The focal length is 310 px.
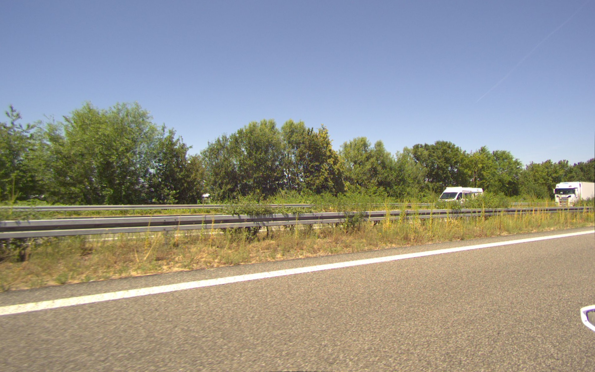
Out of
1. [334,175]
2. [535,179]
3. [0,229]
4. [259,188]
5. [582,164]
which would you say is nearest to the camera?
[0,229]

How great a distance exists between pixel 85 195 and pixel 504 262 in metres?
28.4

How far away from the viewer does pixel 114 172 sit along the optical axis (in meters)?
24.0

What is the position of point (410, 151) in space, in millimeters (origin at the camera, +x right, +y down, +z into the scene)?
(17561, -5561, 48458)

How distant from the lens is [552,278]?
5269 mm

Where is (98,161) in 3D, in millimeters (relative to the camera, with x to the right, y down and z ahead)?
(-15630, -2006, 23723)

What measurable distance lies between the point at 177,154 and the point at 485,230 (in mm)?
24602

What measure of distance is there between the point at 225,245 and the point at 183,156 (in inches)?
914

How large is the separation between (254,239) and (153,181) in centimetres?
2089

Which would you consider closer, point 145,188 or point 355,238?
point 355,238

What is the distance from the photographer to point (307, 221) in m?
8.64

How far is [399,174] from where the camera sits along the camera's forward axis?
131ft

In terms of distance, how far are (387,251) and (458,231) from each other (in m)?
4.79

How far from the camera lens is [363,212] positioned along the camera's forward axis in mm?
9824

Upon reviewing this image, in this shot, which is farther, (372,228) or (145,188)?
(145,188)

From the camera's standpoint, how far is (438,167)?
46611 millimetres

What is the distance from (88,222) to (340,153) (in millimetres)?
37033

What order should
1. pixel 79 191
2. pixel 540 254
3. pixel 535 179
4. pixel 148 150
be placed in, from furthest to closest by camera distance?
1. pixel 535 179
2. pixel 148 150
3. pixel 79 191
4. pixel 540 254

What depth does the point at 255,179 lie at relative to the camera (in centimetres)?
3149

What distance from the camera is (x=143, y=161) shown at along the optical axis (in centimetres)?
2551

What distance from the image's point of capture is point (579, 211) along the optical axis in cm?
1750

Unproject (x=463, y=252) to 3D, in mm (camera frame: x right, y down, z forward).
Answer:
(3894, 1473, 7255)
